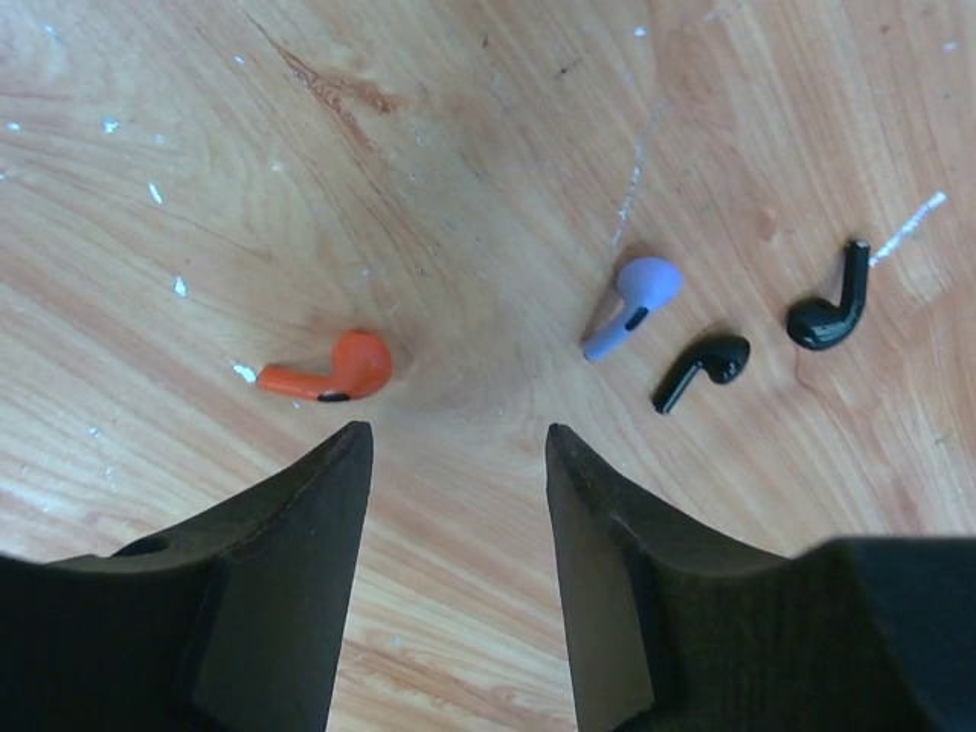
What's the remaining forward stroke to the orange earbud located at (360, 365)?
1.3 centimeters
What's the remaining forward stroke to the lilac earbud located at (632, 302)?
2.6 centimeters
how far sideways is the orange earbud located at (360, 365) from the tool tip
Left 2.4 centimeters
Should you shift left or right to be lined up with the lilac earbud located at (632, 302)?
Right
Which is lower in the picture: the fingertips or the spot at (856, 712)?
The spot at (856, 712)
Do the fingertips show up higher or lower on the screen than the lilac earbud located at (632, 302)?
Lower
